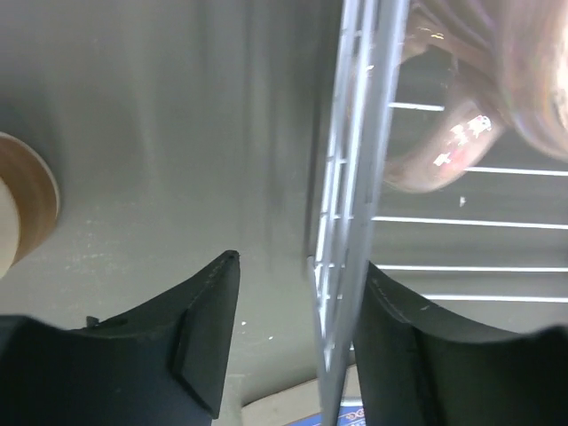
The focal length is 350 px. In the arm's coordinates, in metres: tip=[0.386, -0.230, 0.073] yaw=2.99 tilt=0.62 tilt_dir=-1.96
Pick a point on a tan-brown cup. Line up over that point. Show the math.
Tan-brown cup: at (28, 185)
Where the gripper would land: (276, 222)
Gap right in the picture ≈ -0.111 m
Gap up in the picture ≈ 0.032 m
Picture right, in the arm's axes = (cos(yaw), sin(yaw)) = (cos(2.99), sin(2.99)) = (-0.989, 0.151)
Picture up, in the arm's axes = (-sin(yaw), cos(yaw)) = (-0.151, -0.989)
Move = gap right * picture right + gap up * picture up = -0.111 * (-0.989, 0.151) + 0.032 * (-0.151, -0.989) = (0.105, -0.048) m
New position = tip + move = (0.386, -0.230) + (0.105, -0.048) = (0.491, -0.278) m
Distance to move = sqrt(0.105^2 + (-0.048)^2) = 0.115 m
Already lined up (within 0.02 m)? 0.115 >= 0.02, so no
